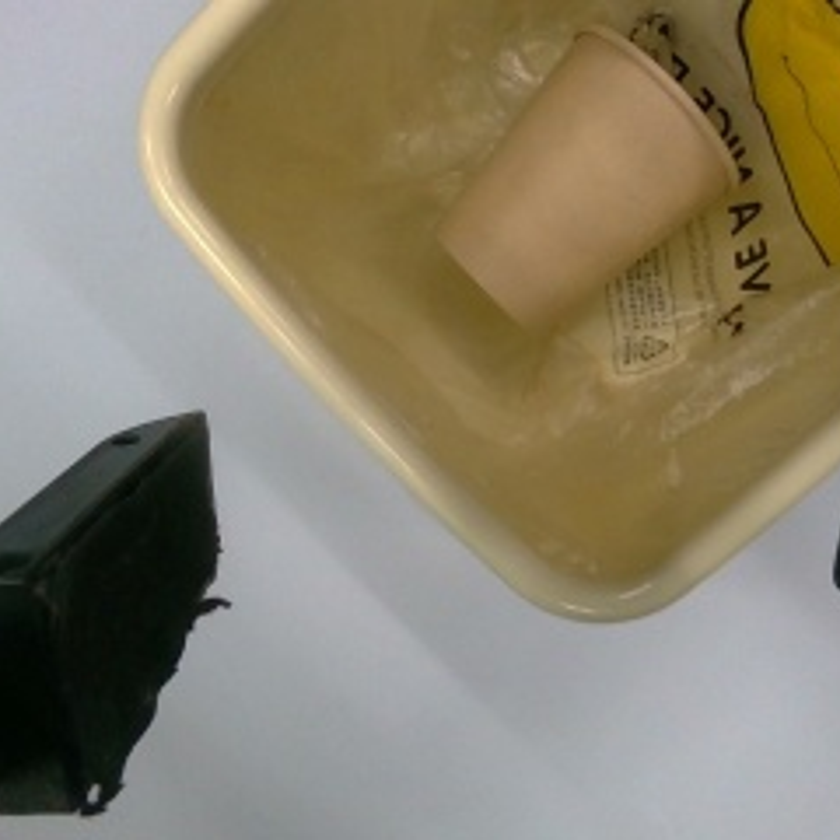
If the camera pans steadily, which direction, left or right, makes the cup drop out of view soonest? Left.
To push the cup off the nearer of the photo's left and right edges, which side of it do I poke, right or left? Left.
